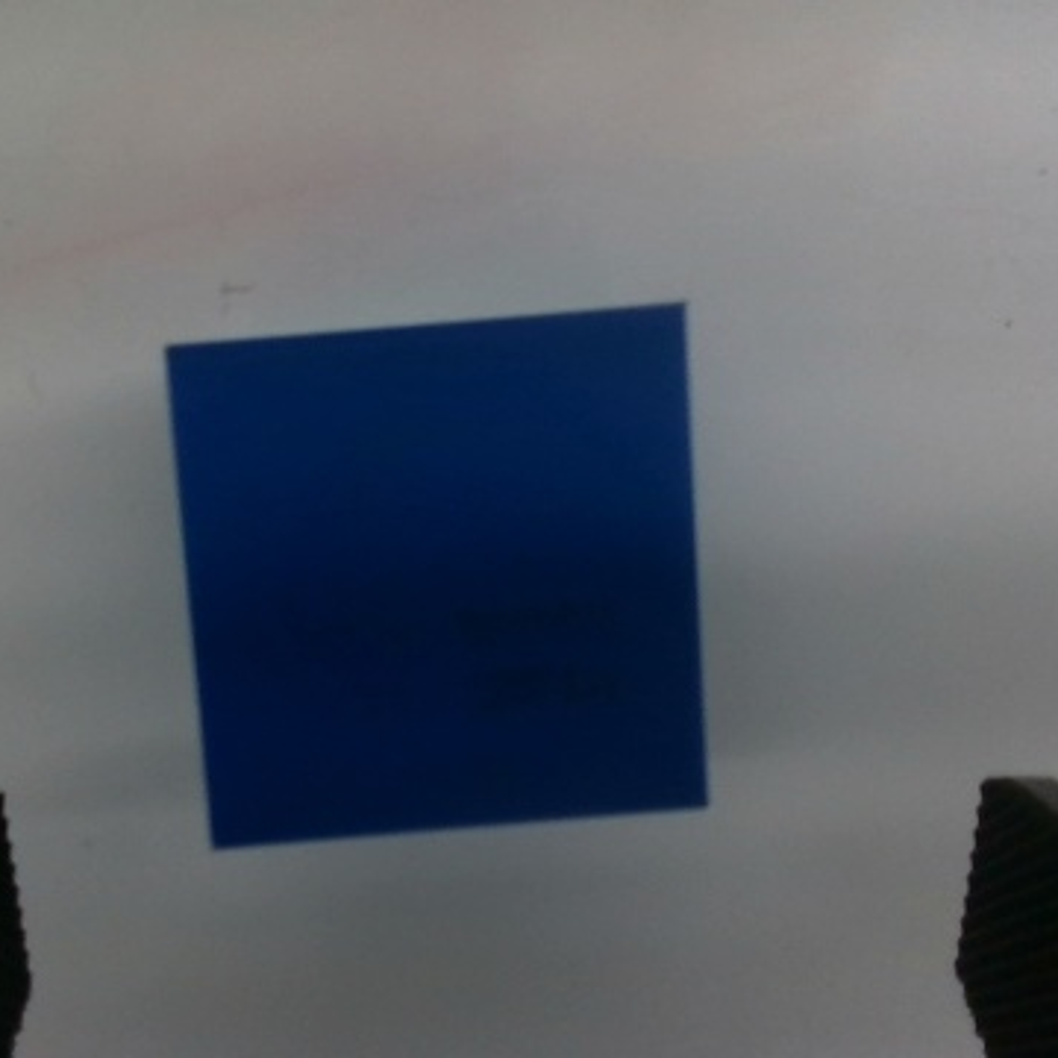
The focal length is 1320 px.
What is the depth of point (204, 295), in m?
0.170
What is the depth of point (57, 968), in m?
0.179
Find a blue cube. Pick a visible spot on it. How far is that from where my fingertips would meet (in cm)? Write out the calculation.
Where the fingertips would meet: pixel (512, 894), depth ≈ 11.9 cm
Blue cube: pixel (442, 574), depth ≈ 12.8 cm
Ahead = object depth - fingertip depth = 12.8 - 11.9 = 0.9 cm
Right of the fingertips ≈ -0.6 cm
Down from the fingertips ≈ -2.8 cm
Total distance = √(ahead² + right² + down²) = √(0.9² + (-0.6)² + (-2.8)²) = 3.0 cm
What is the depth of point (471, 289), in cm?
17.0
